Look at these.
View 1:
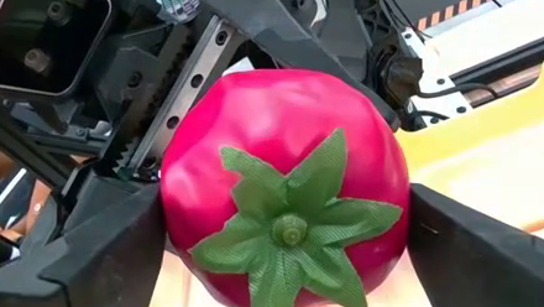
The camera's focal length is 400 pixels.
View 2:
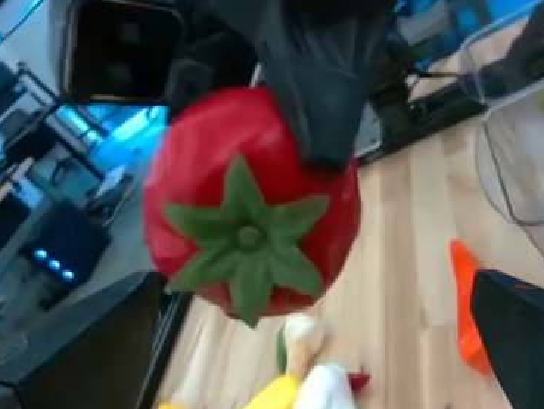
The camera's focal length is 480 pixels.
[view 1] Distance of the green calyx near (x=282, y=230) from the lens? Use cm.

8.3 centimeters

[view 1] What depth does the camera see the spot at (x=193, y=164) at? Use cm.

8.9 centimeters

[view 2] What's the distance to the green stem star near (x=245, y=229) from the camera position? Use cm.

12.7 centimeters

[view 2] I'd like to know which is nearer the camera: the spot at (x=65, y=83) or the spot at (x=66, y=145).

the spot at (x=65, y=83)

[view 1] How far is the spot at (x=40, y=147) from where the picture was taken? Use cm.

39.4 centimeters

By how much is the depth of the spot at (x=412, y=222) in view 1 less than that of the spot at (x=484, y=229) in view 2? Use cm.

36.6 centimeters

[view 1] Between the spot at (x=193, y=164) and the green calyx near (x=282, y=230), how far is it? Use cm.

2.4 centimeters

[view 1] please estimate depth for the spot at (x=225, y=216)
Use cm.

8.7 centimeters

